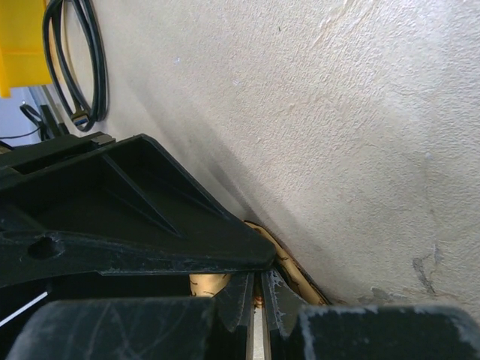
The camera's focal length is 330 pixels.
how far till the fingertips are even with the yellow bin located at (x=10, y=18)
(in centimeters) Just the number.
30.6
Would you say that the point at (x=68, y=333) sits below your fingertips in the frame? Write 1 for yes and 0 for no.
1
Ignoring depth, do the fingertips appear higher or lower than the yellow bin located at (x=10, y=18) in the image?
lower
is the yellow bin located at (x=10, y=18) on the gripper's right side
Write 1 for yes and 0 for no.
0
